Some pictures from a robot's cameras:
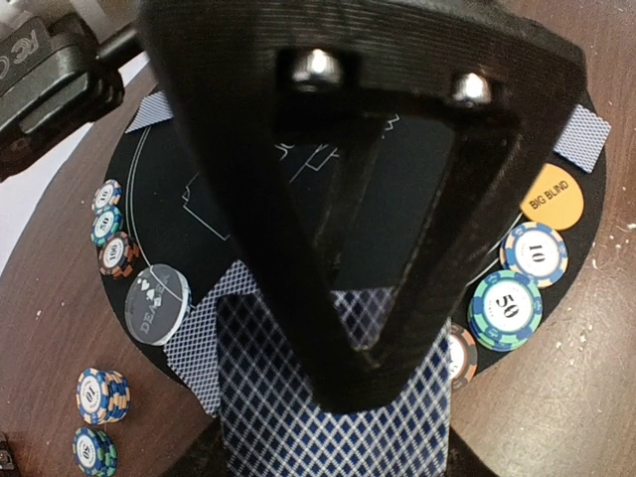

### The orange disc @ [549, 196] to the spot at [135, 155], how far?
0.376m

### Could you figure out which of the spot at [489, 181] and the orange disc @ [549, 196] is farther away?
the orange disc @ [549, 196]

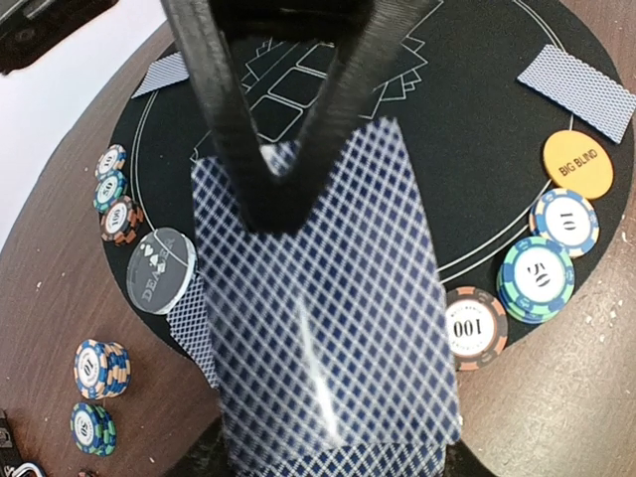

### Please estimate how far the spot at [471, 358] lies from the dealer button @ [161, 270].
0.194m

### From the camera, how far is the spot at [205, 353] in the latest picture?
0.184m

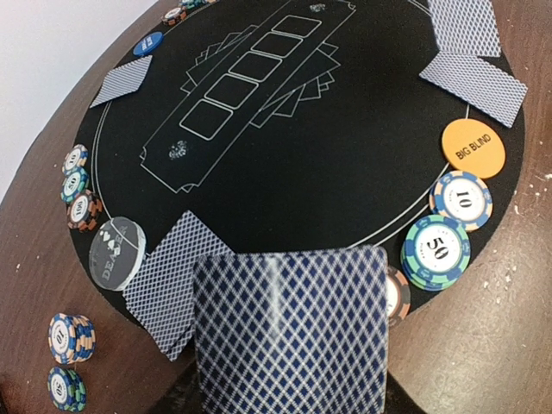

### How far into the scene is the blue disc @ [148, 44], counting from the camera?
0.323m

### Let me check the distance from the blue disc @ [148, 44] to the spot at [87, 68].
0.159m

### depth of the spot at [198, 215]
0.204m

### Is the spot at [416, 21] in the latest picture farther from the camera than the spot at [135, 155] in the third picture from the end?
no

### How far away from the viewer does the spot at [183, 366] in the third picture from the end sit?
0.200m

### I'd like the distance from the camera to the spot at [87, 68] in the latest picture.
0.375m

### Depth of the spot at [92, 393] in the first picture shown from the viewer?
0.188m

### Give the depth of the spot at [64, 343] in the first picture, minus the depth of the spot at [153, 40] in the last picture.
-0.077m

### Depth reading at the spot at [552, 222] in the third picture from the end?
0.171m

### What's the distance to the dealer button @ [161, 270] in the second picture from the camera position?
0.207m

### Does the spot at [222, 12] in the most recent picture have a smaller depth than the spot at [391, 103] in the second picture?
no

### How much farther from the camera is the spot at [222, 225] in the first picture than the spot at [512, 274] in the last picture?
0.098m

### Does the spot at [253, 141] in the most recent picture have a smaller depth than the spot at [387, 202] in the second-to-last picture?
no

